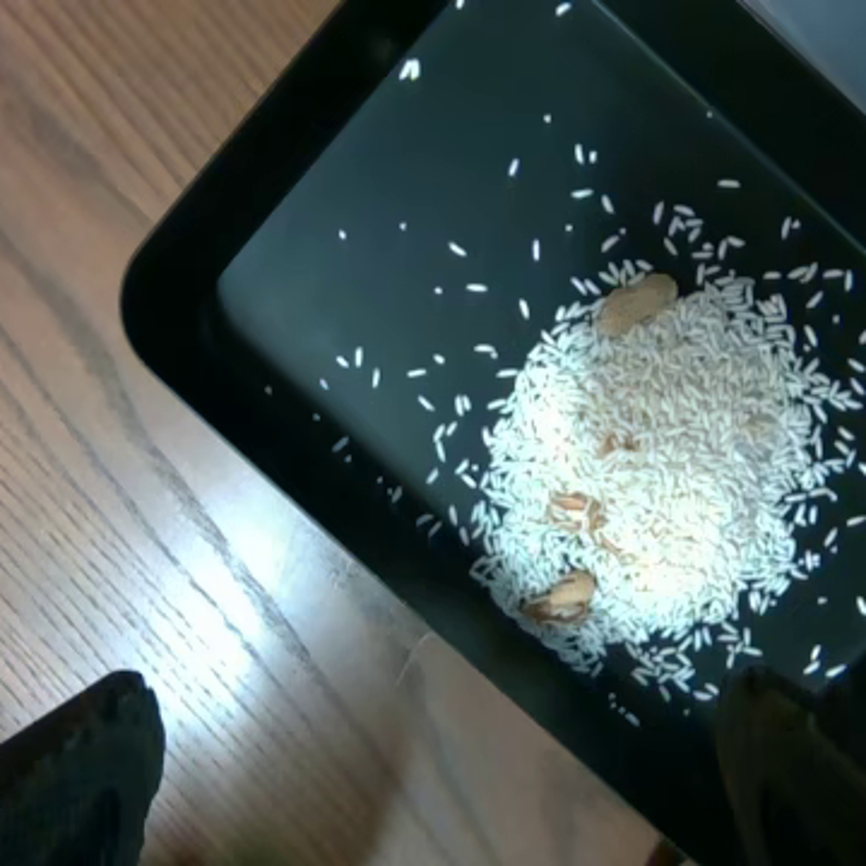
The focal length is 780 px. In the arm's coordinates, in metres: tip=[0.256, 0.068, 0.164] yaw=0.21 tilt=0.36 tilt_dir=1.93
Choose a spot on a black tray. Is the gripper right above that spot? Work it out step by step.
Black tray: pixel (369, 159)
Where the gripper would land: (457, 485)
Offset right in the picture ~ -0.031 m
Offset up in the picture ~ 0.108 m
Picture right, in the arm's axes = (cos(yaw), sin(yaw)) = (cos(0.21), sin(0.21)) = (0.978, 0.208)
Picture up, in the arm's axes = (-sin(yaw), cos(yaw)) = (-0.208, 0.978)
Move = offset right * picture right + offset up * picture up = -0.031 * (0.978, 0.208) + 0.108 * (-0.208, 0.978) = (-0.053, 0.099) m
Goal = tip + move = (0.256, 0.068) + (-0.053, 0.099) = (0.203, 0.167) m
Length of the move = sqrt((-0.053)**2 + 0.099**2) = 0.112 m
Lined up (within 0.02 m)? 0.112 >= 0.02, so no
